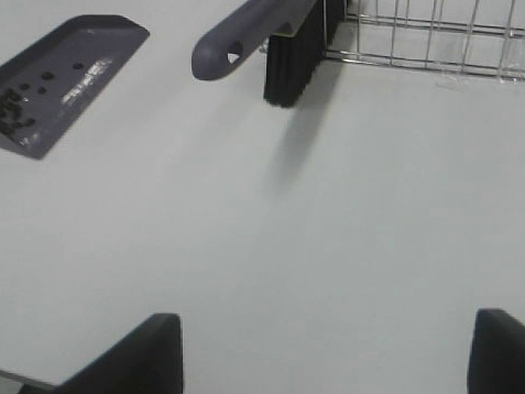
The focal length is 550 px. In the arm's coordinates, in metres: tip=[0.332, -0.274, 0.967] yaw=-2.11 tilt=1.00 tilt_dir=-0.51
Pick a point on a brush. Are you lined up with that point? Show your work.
Brush: pixel (280, 17)
Where the gripper would land if lowered vertically: below the picture
Offset right in the picture ≈ -0.031 m
Offset up in the picture ≈ 0.310 m
Picture right, in the arm's axes = (cos(yaw), sin(yaw)) = (cos(-2.11), sin(-2.11)) = (-0.513, -0.858)
Picture up, in the arm's axes = (-sin(yaw), cos(yaw)) = (0.858, -0.513)
Move = offset right × picture right + offset up × picture up = -0.031 × (-0.513, -0.858) + 0.310 × (0.858, -0.513) = (0.282, -0.132) m
New position = tip + move = (0.332, -0.274) + (0.282, -0.132) = (0.614, -0.406) m
Distance to move = √(0.282² + (-0.132)²) = 0.311 m
Lined up (within 0.02 m)? 0.311 ≥ 0.02, so no
